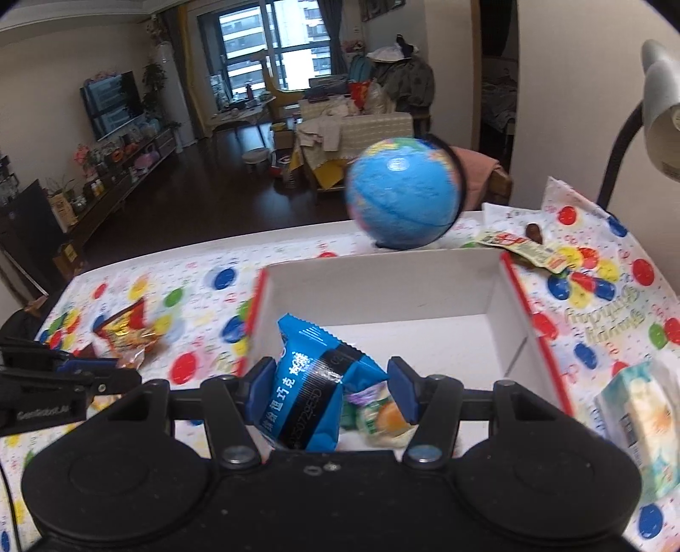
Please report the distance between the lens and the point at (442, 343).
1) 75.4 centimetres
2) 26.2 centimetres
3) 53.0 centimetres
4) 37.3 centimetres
4
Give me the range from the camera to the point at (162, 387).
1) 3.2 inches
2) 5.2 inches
1
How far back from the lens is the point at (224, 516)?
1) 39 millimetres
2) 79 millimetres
1
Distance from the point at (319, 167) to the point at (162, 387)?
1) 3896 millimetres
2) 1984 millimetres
2
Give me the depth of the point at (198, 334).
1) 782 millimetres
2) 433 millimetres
2
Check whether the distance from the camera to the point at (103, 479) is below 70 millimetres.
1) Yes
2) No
1
